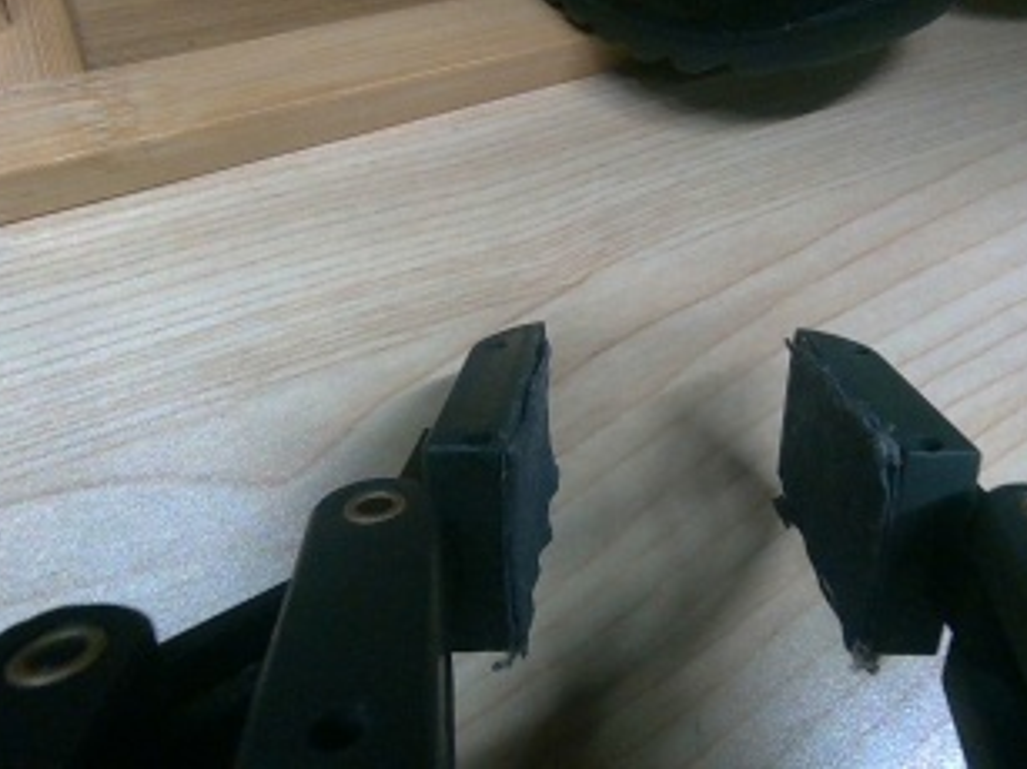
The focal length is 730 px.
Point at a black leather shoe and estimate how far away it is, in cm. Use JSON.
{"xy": [747, 18], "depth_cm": 12.5}
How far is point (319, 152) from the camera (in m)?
0.136
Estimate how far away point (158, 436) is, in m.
0.106
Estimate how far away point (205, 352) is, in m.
0.113
